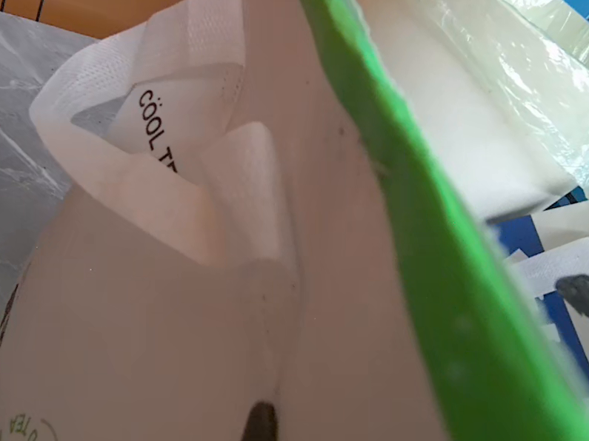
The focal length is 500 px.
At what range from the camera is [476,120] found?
322mm

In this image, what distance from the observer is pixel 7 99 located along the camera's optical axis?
43.3cm

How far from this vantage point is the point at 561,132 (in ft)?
1.004

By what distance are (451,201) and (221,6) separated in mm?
109

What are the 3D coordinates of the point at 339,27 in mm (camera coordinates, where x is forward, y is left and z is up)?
(90, -8, 34)

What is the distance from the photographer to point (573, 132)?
306mm

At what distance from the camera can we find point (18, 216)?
1.243 feet

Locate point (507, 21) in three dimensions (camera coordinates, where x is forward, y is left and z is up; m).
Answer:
(0.284, -0.125, 0.111)

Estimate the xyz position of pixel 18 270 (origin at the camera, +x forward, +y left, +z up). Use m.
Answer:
(0.357, 0.196, -0.031)

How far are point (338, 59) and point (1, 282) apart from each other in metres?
0.339

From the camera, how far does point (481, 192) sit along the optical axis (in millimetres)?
357

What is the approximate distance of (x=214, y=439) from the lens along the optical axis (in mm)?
105

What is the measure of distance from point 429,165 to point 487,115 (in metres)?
0.275

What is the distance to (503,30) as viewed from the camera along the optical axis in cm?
28.7

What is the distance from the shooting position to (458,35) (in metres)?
0.299
